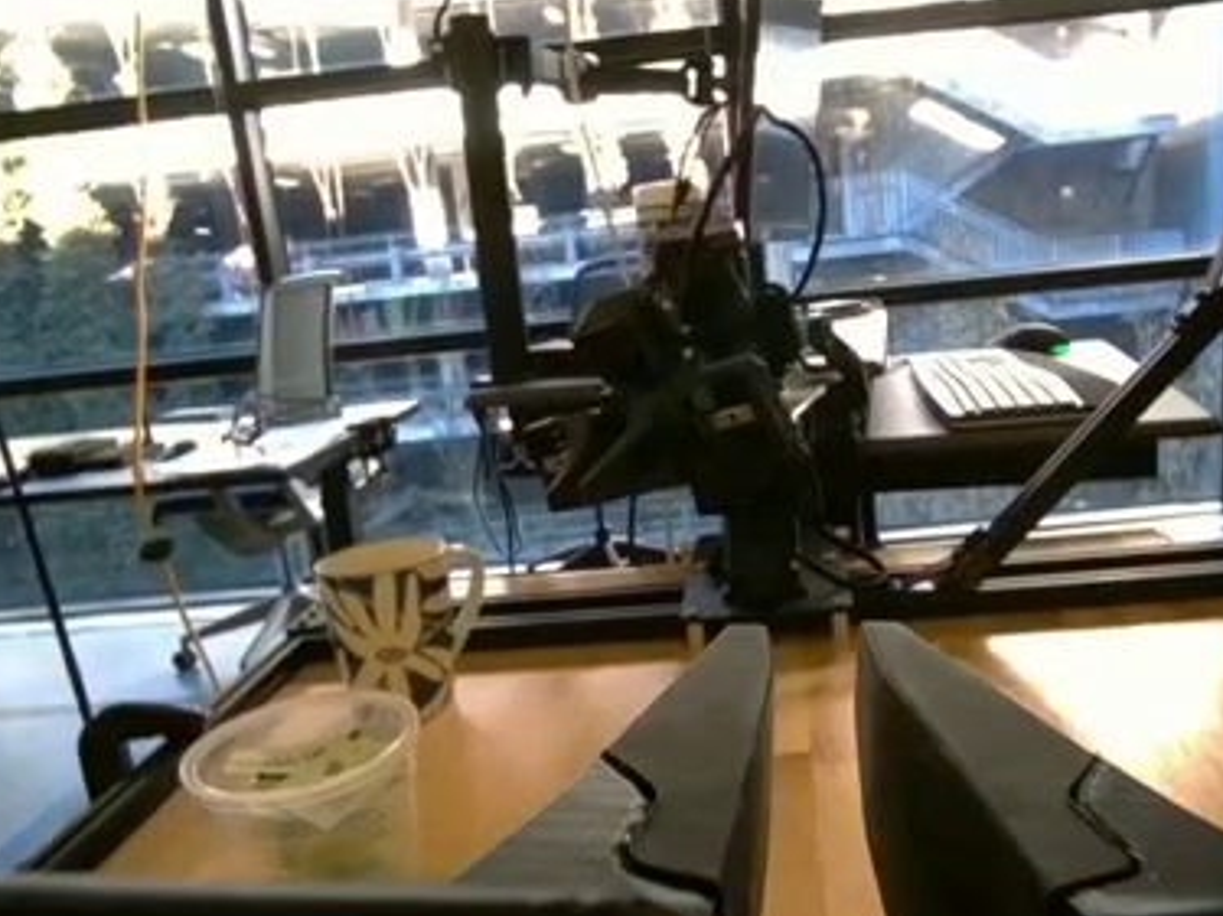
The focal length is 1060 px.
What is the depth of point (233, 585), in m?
3.294
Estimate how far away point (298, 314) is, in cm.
293.0
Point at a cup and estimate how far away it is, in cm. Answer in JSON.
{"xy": [399, 624], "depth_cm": 67.6}
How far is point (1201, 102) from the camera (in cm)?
306.4
